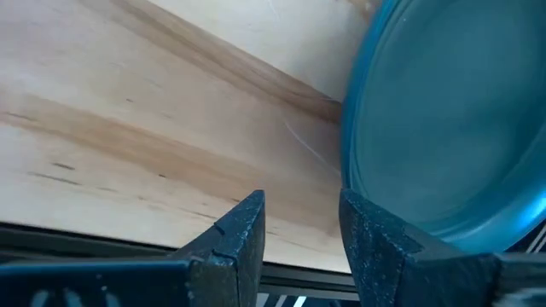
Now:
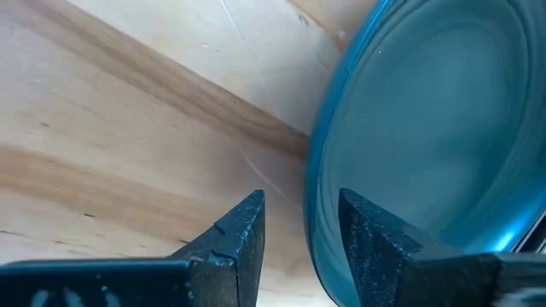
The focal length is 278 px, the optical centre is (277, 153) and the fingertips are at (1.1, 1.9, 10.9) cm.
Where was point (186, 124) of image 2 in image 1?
[235, 95]
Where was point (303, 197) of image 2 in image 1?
[340, 162]
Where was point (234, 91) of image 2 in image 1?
[275, 65]
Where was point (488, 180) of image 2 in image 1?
[520, 149]
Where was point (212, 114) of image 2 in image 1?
[257, 86]
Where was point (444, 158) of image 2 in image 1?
[472, 130]
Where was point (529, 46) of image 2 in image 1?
out of view
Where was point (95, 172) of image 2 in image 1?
[164, 139]
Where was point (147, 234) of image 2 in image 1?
[207, 194]
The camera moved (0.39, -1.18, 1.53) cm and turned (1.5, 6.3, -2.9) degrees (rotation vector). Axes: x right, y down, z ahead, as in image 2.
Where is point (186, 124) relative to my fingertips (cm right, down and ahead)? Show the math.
Same point in image 1: (235, 95)
Lens distortion: small
Without the rotation = (235, 95) rotated by (-1.5, -6.3, 2.9) degrees = (206, 98)
Shift in y = 98 − 124 = -26 px
Pixels from centre = 98 − 153 = -55 px
Depth = (focal length × move down − pixels from centre × move ahead) / shift = (278 × (-1.18) − (-55) × 1.53) / (-26) = (-328.04 − (-84.15)) / (-26) = -243.89 / (-26) = 9.4 cm
Right of the camera = (x − centre x) × depth / focal length = (186 − 277) × 9.4 / 278 = -3.1 cm
Down from the camera = (y − centre y) × depth / focal length = (124 − 153) × 9.4 / 278 = -1.0 cm
Offset = (right, down, depth) − fingertips = (-3.1, -1.0, 9.4) − (1.1, 1.9, 10.9) = (-4.2, -2.9, -1.5) cm
Would closing now pinch that exact spot? no
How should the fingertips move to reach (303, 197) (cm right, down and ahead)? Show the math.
Same point in image 1: (340, 162)
Lens distortion: small
Without the rotation = (340, 162) rotated by (-1.5, -6.3, 2.9) degrees = (308, 171)
Shift in y = 171 − 197 = -26 px
Pixels from centre = 171 − 153 = 18 px
Depth = (focal length × move down − pixels from centre × move ahead) / shift = (278 × (-1.18) − 18 × 1.53) / (-26) = (-328.04 − 27.54) / (-26) = -355.58 / (-26) = 13.7 cm
Right of the camera = (x − centre x) × depth / focal length = (303 − 277) × 13.7 / 278 = 1.3 cm
Down from the camera = (y − centre y) × depth / focal length = (197 − 153) × 13.7 / 278 = 2.2 cm
Offset = (right, down, depth) − fingertips = (1.3, 2.2, 13.7) − (1.1, 1.9, 10.9) = (0.2, 0.3, 2.8) cm
Would closing now pinch that exact spot? no
